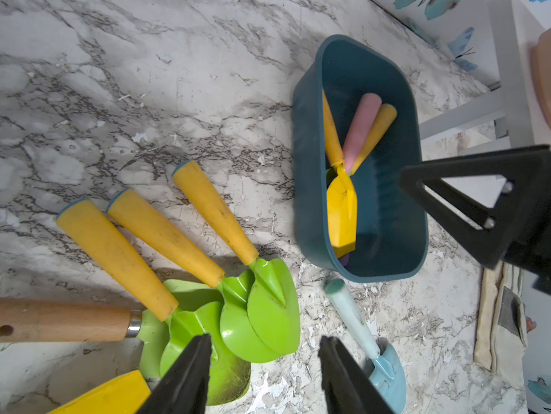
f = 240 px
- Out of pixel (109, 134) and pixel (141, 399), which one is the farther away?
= pixel (109, 134)
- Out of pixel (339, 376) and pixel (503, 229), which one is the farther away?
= pixel (503, 229)
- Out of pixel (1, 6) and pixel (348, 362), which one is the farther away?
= pixel (1, 6)
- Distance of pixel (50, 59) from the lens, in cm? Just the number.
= 18.2
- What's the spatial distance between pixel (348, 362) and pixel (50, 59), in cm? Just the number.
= 27.4
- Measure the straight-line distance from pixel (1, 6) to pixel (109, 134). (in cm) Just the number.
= 10.7
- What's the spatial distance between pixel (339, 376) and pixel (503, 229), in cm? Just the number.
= 12.4
